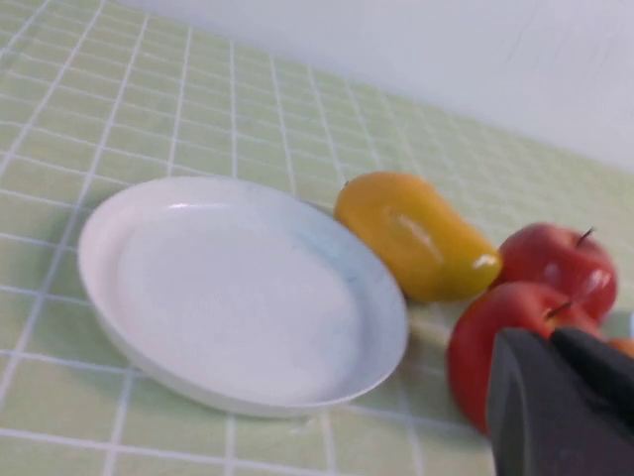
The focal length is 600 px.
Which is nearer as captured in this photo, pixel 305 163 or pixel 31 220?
pixel 31 220

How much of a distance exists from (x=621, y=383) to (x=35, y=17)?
607 mm

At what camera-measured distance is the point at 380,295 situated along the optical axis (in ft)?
1.193

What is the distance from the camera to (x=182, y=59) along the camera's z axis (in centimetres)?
59.6

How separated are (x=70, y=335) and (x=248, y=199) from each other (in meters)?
0.158

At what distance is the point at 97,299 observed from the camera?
0.275 metres

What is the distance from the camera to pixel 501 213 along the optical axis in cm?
55.9

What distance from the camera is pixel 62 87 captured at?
1.526 ft

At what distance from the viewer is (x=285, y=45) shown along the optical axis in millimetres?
700

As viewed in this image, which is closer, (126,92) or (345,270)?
(345,270)

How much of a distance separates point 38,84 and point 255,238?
8.63 inches

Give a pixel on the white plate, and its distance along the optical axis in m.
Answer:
(239, 292), 0.337 m

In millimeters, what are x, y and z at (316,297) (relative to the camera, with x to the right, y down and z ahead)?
(2, 31, 358)

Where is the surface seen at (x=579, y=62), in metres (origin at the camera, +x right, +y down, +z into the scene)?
(0.330, -0.227, 0.748)

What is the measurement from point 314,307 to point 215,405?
0.105 metres

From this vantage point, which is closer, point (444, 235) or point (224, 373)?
point (224, 373)

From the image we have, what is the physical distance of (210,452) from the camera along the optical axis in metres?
0.251

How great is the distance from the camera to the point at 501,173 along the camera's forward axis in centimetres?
64.9
